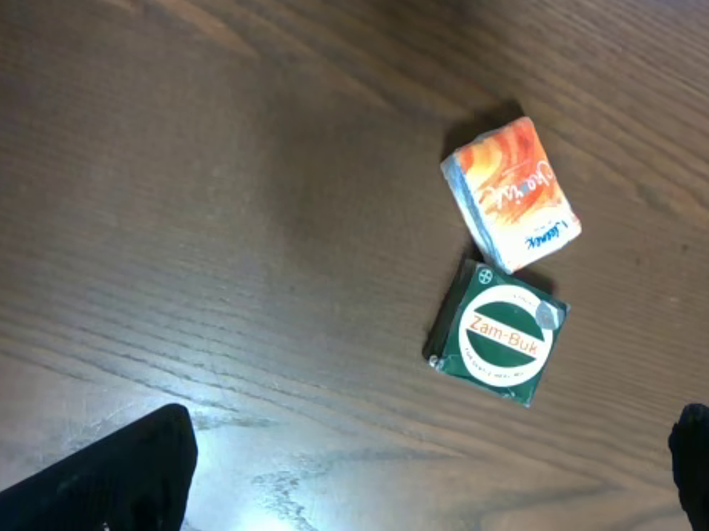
(1) How broad is the green square packet?
Solution: 65 mm
(2) What distance is the green square packet from the camera at?
Solution: 270 mm
